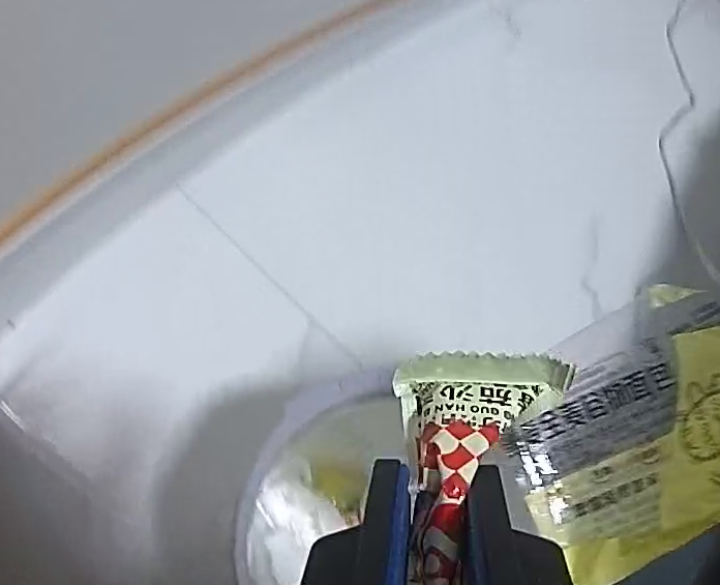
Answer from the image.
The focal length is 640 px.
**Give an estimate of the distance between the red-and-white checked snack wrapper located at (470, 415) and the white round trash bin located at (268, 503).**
22.7 cm

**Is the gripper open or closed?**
Partly open, around a wrapper.

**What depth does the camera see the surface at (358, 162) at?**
69.5 cm

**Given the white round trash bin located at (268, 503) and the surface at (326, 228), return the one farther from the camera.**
The surface at (326, 228)

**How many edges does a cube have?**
A cube has twelve edges.

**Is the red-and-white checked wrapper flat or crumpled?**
Crumpled.

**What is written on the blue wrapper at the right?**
The wrapper there is yellow, not blue.

